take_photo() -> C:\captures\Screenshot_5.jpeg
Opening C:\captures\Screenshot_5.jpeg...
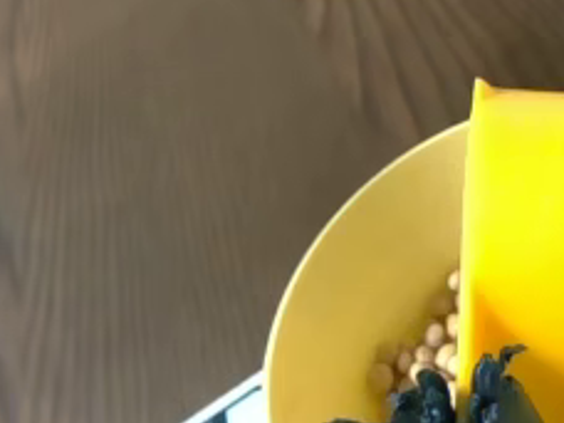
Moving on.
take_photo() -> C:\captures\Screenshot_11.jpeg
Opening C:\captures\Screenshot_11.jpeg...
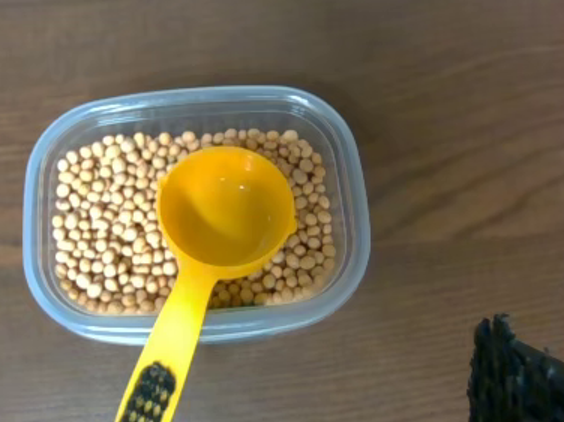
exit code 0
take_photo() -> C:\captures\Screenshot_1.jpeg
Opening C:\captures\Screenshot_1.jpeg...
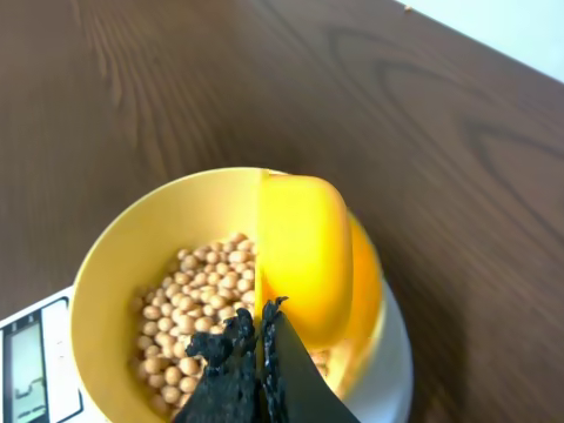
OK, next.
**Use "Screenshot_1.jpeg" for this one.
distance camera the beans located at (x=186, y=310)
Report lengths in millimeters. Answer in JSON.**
{"result_mm": 169}

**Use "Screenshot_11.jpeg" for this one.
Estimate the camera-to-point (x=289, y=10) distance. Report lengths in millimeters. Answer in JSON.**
{"result_mm": 343}

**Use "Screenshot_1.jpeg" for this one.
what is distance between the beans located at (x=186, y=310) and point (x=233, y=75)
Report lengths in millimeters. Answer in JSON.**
{"result_mm": 284}

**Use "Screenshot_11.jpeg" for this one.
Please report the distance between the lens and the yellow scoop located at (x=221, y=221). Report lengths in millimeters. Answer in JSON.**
{"result_mm": 239}

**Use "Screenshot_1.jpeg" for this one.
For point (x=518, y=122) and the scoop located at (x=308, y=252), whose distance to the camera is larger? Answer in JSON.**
{"result": "point (x=518, y=122)"}

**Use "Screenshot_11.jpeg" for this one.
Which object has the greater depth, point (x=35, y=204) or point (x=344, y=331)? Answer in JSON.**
{"result": "point (x=344, y=331)"}

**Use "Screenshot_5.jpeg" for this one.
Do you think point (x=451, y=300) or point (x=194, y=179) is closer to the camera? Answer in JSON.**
{"result": "point (x=451, y=300)"}

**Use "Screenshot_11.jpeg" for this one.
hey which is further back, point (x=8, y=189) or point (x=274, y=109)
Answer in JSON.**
{"result": "point (x=8, y=189)"}

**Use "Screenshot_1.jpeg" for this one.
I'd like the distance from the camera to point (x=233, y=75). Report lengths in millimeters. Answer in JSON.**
{"result_mm": 386}

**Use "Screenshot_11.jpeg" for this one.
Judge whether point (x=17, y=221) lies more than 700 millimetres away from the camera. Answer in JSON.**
{"result": false}

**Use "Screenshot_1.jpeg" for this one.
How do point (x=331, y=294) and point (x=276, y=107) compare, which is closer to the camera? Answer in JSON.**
{"result": "point (x=331, y=294)"}

